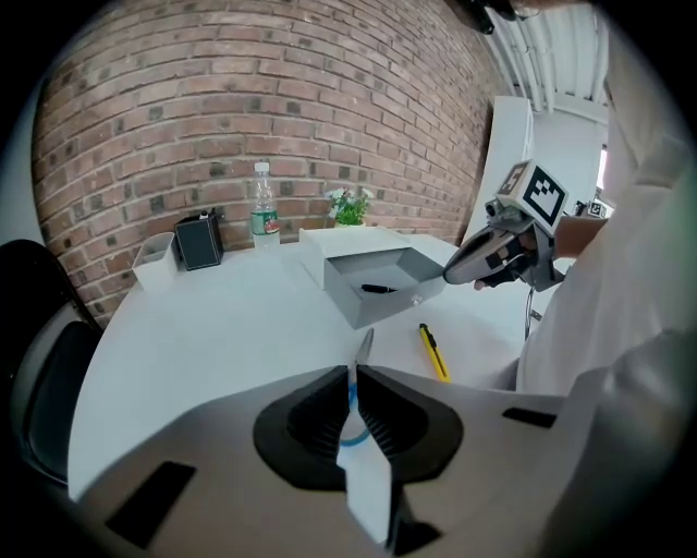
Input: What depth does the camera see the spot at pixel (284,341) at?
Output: 20.1 cm.
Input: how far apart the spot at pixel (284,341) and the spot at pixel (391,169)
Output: 69.0 cm.
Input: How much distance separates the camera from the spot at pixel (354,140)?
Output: 44.4 cm.
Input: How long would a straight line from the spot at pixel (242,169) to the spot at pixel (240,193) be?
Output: 6.4 cm.
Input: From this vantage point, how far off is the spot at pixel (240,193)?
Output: 36.1 cm.
